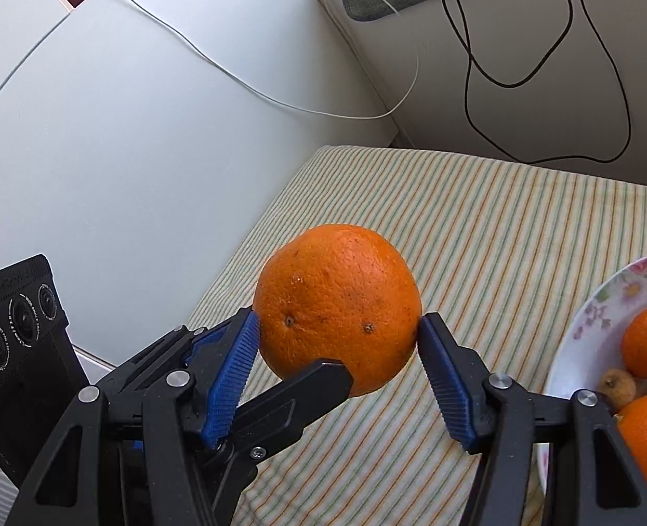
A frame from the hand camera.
From the camera, how far is point <289, 137>? Answer in a sentence.

The estimated depth of point <289, 137> from the camera is 43.8cm.

distance from point <196, 242> to point <289, 137>? Answer in a sentence.

Between point <196, 242> and point <289, 137>, the distance is 19.9cm.

What is the direct line distance between point <306, 249> and point <436, 147>? Answer in a sentence.

Point <306, 249> and point <436, 147> sit about 51.4cm from each other.

Is point <306, 249> nearer than 20cm to the camera or not? True or false?

true

Please give distance of point <61, 207> from point <508, 261>. Answer in a sentence.

The Euclidean distance from point <61, 207> to point <508, 261> measures 44.2cm.

Could you estimate how far point <61, 207> is from the camera? Answer in a sentence.

The depth of point <61, 207> is 26.8cm.

Need the farther of point <298, 389> and point <436, 147> from the camera. Answer in a sentence.

Of point <298, 389> and point <436, 147>, the more remote from the camera is point <436, 147>.

From the camera, how far is point <508, 261>? Answer in a sentence.

Point <508, 261> sits 20.8cm from the camera.

